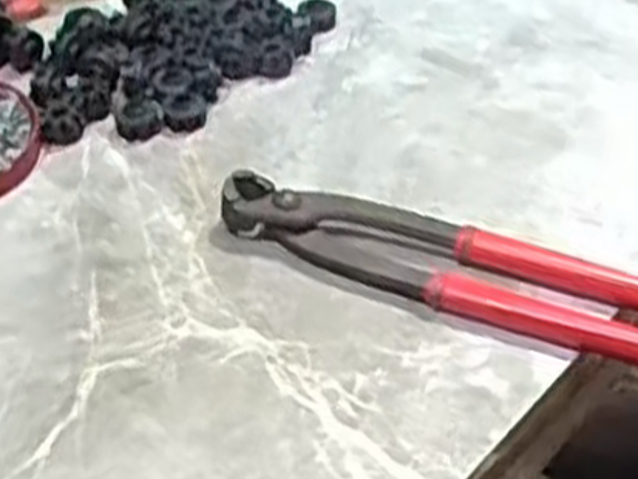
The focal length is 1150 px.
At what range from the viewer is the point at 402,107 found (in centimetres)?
52.3

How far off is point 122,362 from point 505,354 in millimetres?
135

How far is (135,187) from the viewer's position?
0.477 meters

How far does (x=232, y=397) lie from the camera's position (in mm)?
395

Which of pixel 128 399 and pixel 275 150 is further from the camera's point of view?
pixel 275 150

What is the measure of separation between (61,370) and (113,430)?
0.034 m

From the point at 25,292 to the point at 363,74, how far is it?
0.623ft

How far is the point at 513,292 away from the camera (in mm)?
419

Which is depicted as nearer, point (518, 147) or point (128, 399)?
point (128, 399)

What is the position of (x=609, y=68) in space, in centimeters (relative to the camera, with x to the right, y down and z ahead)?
(13.5, -7.9, 53.2)

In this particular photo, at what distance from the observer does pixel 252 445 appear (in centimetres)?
38.0

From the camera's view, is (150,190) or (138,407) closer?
(138,407)

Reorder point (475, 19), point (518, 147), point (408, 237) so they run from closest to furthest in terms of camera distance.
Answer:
point (408, 237) < point (518, 147) < point (475, 19)

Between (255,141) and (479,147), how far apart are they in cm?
9.6

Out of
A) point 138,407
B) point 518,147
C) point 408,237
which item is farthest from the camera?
point 518,147

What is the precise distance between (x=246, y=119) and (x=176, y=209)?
6.1 cm

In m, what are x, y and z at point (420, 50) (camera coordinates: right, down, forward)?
(0.049, -0.090, 0.549)

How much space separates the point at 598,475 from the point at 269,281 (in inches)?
11.06

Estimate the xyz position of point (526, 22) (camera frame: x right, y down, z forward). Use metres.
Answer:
(0.101, -0.106, 0.561)

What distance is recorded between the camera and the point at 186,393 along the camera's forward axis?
39.7 centimetres

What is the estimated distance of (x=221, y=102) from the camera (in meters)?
0.516

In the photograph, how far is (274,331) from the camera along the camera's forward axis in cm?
41.7

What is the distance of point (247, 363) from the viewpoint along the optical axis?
1.331 ft
